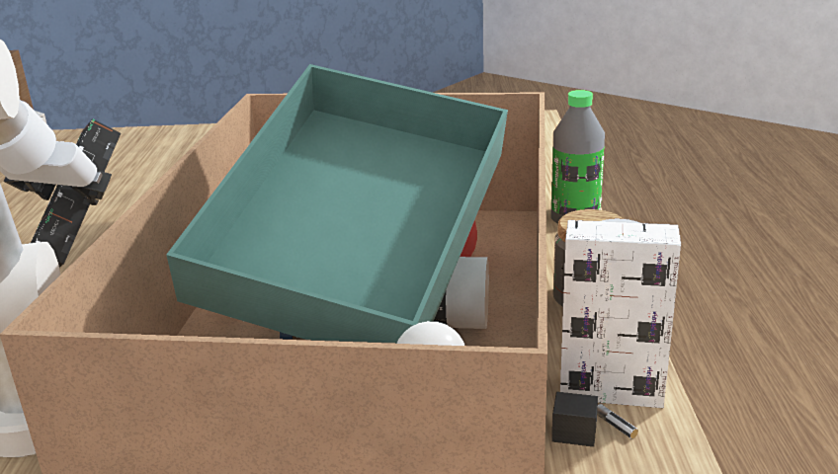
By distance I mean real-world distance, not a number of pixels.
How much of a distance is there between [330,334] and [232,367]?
14.8 centimetres

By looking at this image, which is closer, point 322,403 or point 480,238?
point 322,403

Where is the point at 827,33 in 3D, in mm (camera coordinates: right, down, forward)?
(1743, -871, 3655)

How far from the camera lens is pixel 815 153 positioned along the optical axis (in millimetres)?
3585

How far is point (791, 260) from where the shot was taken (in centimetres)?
277.0

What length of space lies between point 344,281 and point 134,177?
683 millimetres

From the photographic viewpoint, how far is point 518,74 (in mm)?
4769

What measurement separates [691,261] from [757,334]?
0.445 metres

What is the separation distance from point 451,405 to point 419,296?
0.700ft

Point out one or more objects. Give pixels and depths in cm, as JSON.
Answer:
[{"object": "box", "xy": [619, 310], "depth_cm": 75.3}, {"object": "block", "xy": [574, 419], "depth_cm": 73.7}]

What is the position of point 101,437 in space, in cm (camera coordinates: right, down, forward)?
(-24.7, 15.6, 66.5)

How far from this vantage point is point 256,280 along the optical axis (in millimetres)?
737

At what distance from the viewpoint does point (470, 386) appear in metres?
0.599

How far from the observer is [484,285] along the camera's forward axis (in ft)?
2.871

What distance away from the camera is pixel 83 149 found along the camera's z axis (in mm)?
1058

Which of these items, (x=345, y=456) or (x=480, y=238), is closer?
(x=345, y=456)

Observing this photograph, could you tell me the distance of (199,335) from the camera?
3.056 ft

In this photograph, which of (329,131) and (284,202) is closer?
(284,202)
